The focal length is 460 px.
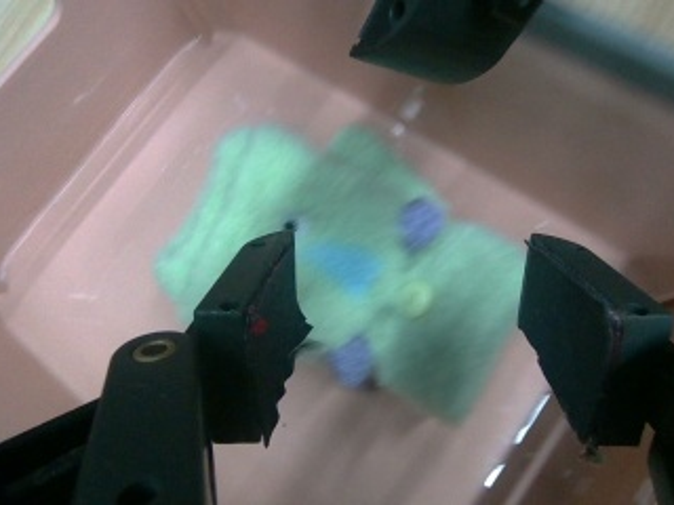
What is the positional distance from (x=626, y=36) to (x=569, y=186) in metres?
0.064

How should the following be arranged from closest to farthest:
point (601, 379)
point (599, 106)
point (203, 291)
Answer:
point (601, 379), point (599, 106), point (203, 291)

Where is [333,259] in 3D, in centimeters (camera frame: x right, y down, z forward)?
(-0.1, 0.2, 14.3)

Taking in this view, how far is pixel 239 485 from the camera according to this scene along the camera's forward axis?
0.566 feet

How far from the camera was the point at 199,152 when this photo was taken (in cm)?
21.5

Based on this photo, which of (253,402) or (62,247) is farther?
(62,247)

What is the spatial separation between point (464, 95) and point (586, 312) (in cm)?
10.2

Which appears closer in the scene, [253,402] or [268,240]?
[253,402]

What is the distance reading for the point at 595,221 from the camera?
16.0 centimetres

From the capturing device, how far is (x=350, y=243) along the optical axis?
0.143m

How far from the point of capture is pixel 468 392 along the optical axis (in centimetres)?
12.9

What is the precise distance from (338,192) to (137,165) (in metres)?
0.120

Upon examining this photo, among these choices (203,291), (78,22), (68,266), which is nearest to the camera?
(203,291)

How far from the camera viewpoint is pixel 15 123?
0.635ft

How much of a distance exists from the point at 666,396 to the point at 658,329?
1.0 centimetres

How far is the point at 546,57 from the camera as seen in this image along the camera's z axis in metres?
0.115

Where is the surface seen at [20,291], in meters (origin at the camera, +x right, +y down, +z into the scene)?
(-0.142, 0.017, 0.214)

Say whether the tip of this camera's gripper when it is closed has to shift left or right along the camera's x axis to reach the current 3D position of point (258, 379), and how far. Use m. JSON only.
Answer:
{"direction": "left", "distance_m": 0.030}

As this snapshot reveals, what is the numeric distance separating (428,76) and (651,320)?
5.3 cm

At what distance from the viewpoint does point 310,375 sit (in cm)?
17.6

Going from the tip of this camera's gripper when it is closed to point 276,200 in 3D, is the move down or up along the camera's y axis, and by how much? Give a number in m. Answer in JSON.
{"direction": "up", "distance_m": 0.024}

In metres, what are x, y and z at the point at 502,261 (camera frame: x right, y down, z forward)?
(0.050, 0.003, 0.134)

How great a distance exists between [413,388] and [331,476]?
5.7 centimetres

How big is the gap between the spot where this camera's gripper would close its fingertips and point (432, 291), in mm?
27

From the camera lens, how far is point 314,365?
0.579ft

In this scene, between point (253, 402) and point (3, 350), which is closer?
point (253, 402)

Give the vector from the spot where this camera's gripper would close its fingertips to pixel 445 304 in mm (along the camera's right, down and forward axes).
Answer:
(15, 8, 22)
